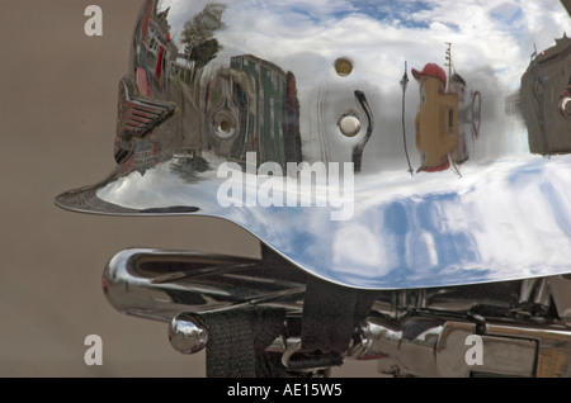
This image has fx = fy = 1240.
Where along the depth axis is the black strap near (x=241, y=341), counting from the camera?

58.4cm or so.

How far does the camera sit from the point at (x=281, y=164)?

It's roughly 58.0cm from the lens.

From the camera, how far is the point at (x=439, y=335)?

Around 57.7cm.

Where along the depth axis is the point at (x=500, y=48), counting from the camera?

Close to 58.1cm.

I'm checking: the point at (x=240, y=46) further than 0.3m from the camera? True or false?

true

